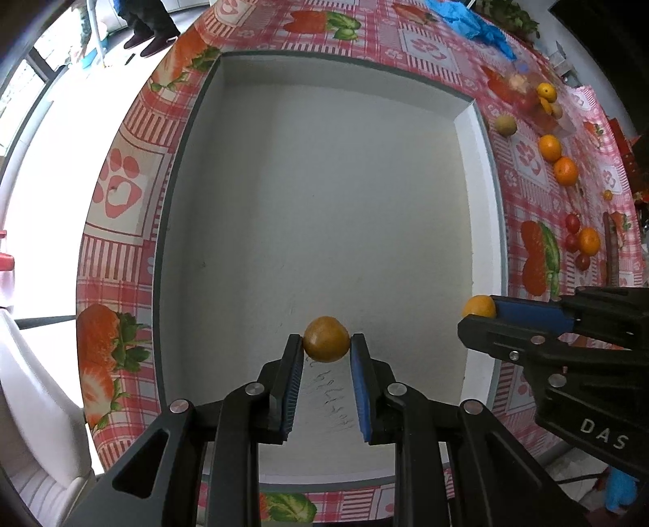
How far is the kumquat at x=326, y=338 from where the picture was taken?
12.4 cm
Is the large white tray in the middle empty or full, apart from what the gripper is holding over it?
Empty
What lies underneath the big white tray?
A red checked tablecloth
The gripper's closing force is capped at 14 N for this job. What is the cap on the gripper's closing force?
14 N
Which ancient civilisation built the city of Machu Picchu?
The Inca civilisation built Machu Picchu.
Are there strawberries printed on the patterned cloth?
Yes, there are
